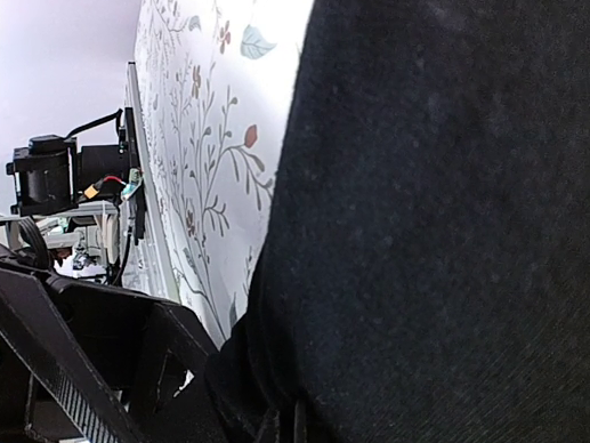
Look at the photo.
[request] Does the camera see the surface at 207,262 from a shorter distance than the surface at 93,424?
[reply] No
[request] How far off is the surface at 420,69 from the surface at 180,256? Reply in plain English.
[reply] The distance is about 207 millimetres.
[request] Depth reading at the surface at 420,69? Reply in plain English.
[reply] The camera is 63 millimetres from the surface at 420,69.
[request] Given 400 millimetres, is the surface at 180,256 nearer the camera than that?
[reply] Yes
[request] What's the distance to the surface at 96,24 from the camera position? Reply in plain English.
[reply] 488 millimetres or so.
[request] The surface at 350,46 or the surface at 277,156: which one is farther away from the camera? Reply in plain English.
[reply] My answer is the surface at 277,156.
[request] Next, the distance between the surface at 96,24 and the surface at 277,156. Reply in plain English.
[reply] ~554 millimetres
